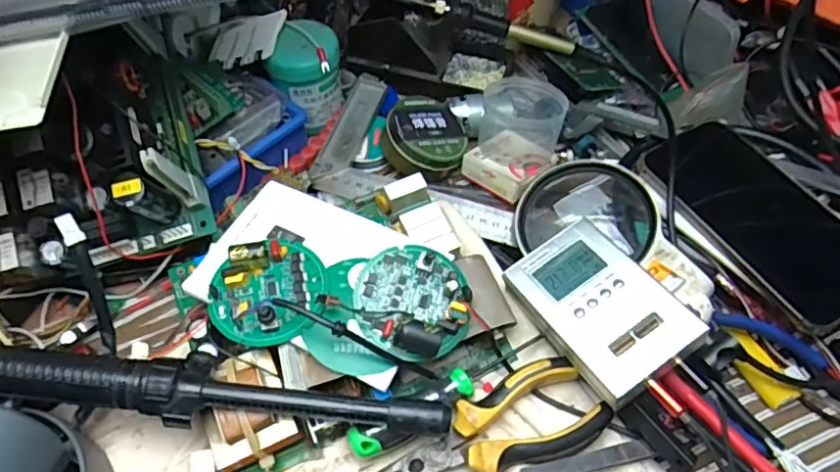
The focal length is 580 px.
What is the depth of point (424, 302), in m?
0.34
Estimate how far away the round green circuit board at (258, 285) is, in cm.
34.9
